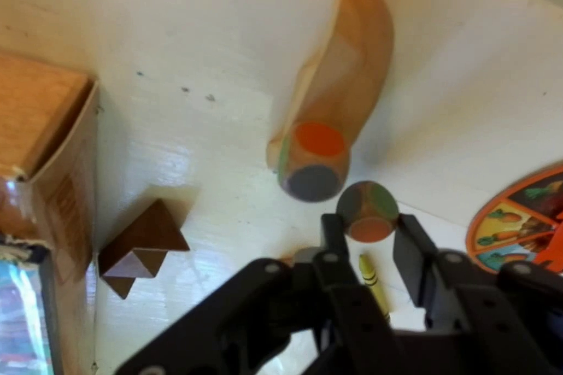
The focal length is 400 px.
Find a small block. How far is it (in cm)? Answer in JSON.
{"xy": [367, 203], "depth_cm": 15.5}
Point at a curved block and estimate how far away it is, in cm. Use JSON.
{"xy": [364, 65], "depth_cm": 11.4}
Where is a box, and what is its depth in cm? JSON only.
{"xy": [6, 104], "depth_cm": 11.5}
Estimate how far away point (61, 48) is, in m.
0.133
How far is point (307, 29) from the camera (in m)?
0.129
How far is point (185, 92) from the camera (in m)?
0.146
